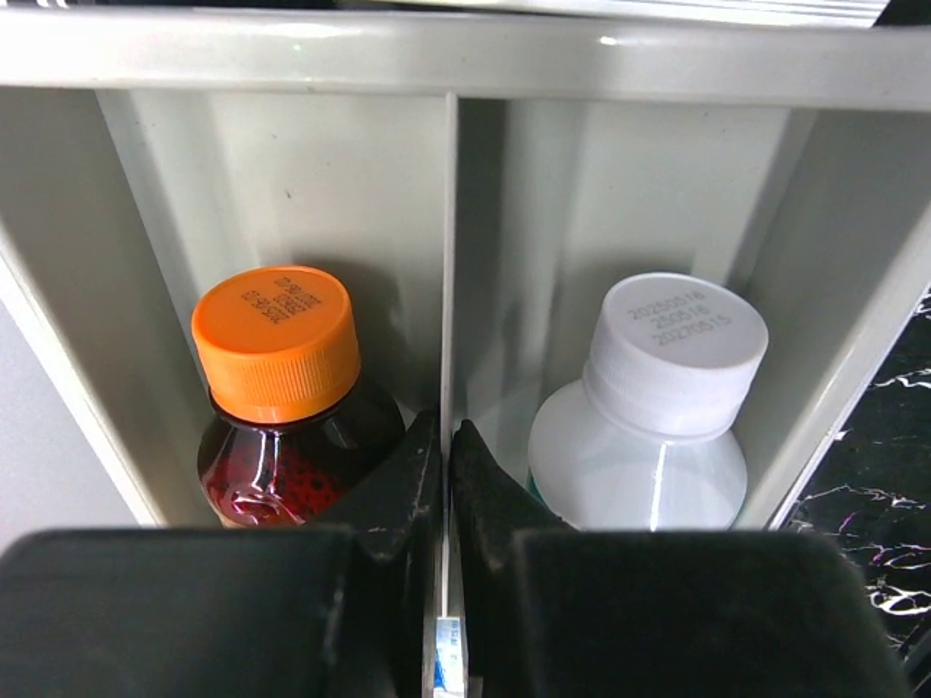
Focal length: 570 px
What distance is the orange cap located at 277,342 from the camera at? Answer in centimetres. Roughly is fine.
12 centimetres
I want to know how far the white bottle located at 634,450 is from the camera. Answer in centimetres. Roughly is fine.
13 centimetres
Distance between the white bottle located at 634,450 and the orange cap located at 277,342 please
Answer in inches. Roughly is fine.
3 inches
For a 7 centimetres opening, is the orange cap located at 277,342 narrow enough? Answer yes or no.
yes
